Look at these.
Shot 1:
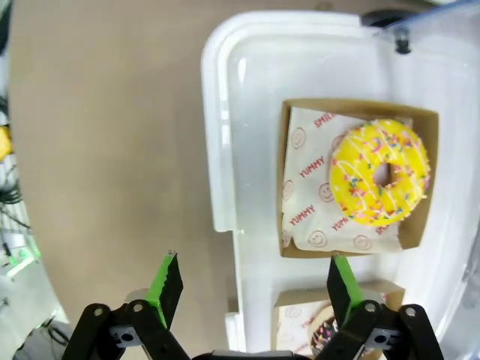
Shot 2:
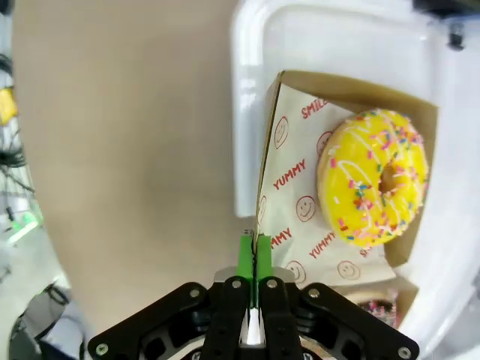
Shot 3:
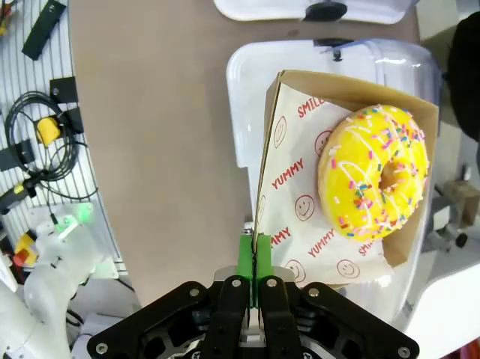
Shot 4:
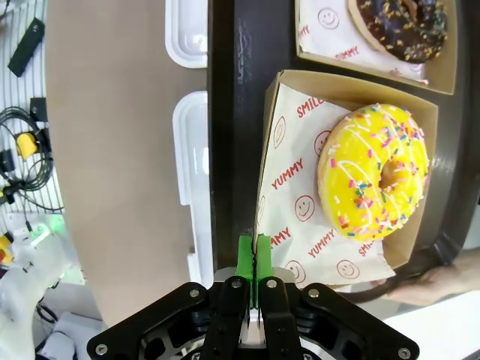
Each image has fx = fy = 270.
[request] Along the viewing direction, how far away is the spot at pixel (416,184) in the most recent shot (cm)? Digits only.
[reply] 14.7
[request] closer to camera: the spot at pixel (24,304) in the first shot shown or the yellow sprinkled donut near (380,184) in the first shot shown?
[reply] yellow sprinkled donut near (380,184) in the first shot shown
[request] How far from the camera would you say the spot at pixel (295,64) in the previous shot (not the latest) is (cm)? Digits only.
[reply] 36.8
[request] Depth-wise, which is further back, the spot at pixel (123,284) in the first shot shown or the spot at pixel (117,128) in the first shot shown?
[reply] spot at pixel (123,284) in the first shot shown
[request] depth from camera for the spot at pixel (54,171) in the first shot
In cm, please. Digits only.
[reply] 25.3
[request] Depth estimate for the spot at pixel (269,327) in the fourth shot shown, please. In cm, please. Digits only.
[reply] 8.1
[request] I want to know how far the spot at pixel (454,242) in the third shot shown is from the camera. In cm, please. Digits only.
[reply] 100.3
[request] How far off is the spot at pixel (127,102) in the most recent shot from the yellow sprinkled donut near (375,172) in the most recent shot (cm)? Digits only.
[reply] 39.5
